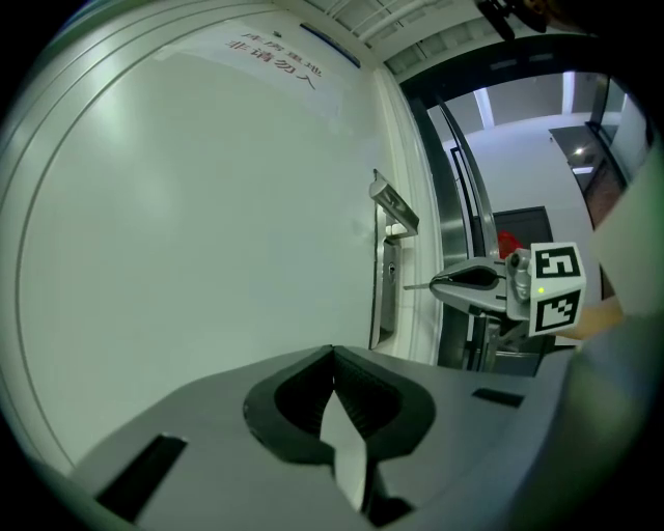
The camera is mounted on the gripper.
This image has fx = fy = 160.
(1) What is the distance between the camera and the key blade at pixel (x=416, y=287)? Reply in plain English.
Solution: I'd say 28.8 centimetres.
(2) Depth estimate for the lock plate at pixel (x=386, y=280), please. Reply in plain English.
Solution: The depth is 25.7 centimetres.
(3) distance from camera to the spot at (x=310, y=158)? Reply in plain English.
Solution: Close to 18.2 centimetres.
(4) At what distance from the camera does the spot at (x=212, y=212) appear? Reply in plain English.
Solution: 11.0 centimetres from the camera.
